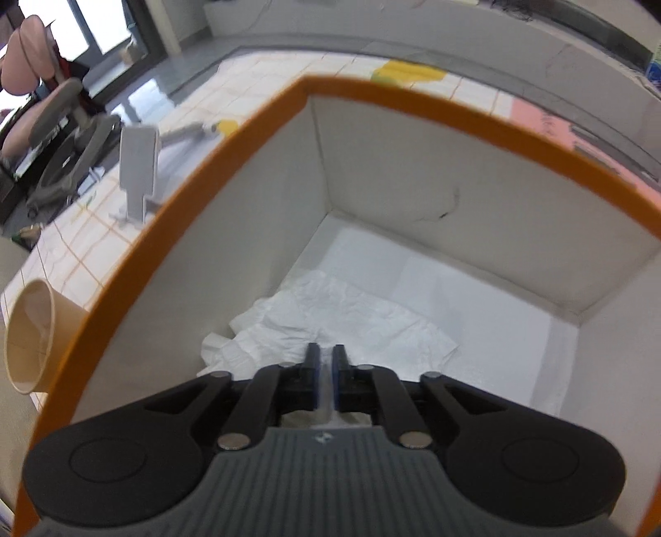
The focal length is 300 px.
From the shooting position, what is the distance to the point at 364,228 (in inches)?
8.15

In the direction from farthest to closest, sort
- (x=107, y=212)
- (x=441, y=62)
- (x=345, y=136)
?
1. (x=441, y=62)
2. (x=107, y=212)
3. (x=345, y=136)

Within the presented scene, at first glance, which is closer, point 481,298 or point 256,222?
point 256,222

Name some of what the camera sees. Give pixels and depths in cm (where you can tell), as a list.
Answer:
- orange-rimmed white box (231, 165): 12.1 cm
- brown paper cup (30, 334)
- crumpled white tissue (330, 314)

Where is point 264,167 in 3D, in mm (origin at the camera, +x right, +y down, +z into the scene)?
(-29, -53, 138)

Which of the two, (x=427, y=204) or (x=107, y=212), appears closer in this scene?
(x=427, y=204)

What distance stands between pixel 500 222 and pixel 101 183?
396 millimetres

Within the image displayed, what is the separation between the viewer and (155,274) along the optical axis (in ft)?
0.359

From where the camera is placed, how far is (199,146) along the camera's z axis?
0.266 meters

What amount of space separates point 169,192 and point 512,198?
0.257 meters

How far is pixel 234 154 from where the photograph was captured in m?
0.119

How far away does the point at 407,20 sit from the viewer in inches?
39.93

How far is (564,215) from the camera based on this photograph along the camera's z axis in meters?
0.108

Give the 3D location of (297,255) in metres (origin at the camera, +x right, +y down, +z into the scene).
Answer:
(-0.018, -0.016, 0.202)

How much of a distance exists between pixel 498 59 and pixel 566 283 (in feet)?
4.600

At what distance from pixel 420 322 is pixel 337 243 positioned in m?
0.078

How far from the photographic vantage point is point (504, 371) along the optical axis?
0.512 ft

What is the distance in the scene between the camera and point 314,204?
0.192 metres
